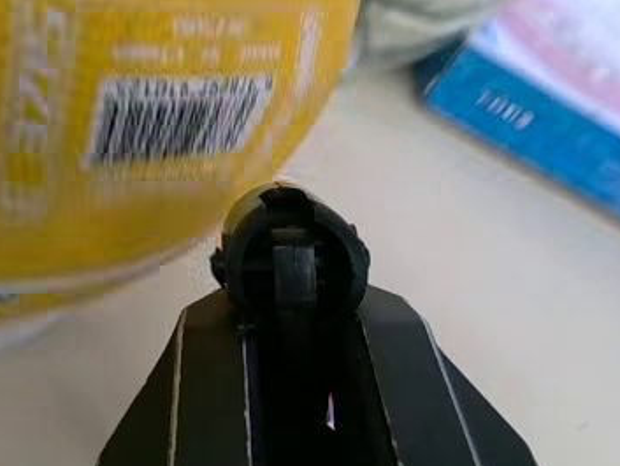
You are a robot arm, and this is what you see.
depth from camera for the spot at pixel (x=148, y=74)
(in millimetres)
87 mm
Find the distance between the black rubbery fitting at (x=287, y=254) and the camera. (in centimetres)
8 cm
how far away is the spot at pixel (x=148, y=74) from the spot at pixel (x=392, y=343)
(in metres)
0.05 m
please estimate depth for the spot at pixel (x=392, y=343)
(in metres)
0.08 m
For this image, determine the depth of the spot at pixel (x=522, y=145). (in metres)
0.41 m
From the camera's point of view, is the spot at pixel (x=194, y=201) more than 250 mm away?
Nope
